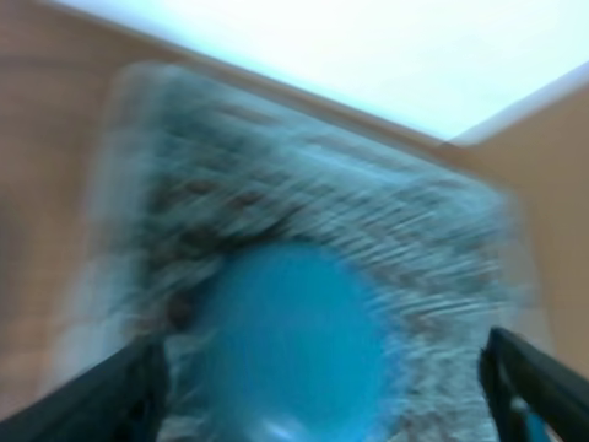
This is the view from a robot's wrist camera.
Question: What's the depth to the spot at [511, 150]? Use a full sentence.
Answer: The spot at [511, 150] appears at a camera distance of 635 millimeters.

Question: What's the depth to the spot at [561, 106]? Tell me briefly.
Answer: The depth at the spot at [561, 106] is 575 millimeters.

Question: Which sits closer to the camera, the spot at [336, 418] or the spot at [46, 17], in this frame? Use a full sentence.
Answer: Of the spot at [46, 17] and the spot at [336, 418], the one nearer the lens is the spot at [336, 418].

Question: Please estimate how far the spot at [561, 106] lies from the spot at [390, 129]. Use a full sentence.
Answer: The spot at [390, 129] lies at a distance from the spot at [561, 106] of about 259 millimeters.

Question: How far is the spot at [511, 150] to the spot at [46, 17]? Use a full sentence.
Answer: Going straight from the spot at [511, 150] to the spot at [46, 17] covers 648 millimeters.

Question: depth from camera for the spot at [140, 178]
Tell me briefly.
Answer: The depth of the spot at [140, 178] is 379 millimeters.

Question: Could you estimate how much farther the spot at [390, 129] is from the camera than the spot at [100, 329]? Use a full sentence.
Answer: The offset in depth of the spot at [390, 129] relative to the spot at [100, 329] is 282 millimeters.

